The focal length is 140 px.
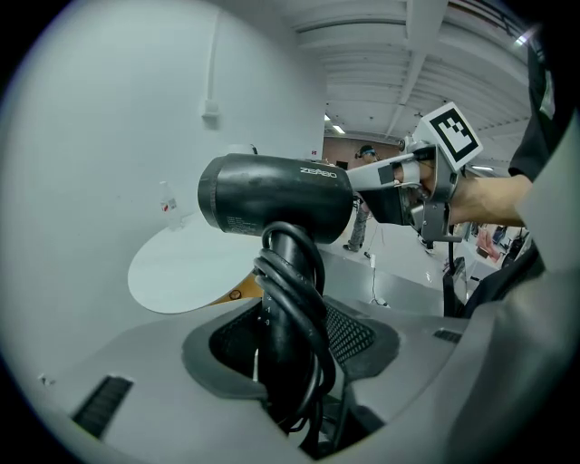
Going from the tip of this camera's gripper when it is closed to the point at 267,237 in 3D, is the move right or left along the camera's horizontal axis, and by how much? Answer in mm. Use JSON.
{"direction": "left", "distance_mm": 27}

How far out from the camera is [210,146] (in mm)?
637

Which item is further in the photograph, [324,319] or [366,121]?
[366,121]

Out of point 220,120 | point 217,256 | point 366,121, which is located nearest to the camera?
point 217,256

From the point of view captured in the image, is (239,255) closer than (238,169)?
No

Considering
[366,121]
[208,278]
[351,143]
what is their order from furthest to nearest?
1. [351,143]
2. [366,121]
3. [208,278]

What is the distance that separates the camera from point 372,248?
81.88 inches

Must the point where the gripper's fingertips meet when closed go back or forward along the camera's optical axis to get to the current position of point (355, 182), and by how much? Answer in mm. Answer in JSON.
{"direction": "forward", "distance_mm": 40}

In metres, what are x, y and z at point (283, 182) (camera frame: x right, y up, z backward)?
(-0.006, 0.042, -0.108)

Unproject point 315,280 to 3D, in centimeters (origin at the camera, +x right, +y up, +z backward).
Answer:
(2.1, -3.9, -10.8)

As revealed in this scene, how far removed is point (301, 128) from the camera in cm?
130.5

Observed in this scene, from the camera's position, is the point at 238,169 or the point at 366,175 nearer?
the point at 238,169

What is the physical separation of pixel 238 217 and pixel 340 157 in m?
5.658

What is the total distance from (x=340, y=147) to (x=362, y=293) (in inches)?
204.78

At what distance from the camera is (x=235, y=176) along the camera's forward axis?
10.6cm

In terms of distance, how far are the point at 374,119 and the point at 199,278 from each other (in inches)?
195.67

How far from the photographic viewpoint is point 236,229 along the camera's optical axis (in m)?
0.121

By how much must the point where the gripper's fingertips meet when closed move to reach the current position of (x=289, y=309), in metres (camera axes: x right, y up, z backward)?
(-0.008, 0.000, 0.022)

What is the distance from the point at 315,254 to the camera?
10.6 cm

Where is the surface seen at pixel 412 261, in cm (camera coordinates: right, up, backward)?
(204.5, -47.3, -180.5)

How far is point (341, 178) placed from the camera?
4.41 inches

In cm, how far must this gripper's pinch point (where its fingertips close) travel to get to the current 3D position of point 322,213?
7.2

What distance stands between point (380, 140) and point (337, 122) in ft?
5.673

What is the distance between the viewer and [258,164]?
109 millimetres

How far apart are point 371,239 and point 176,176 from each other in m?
2.741

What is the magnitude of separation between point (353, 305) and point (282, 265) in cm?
5.9

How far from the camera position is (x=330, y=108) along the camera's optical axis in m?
2.871
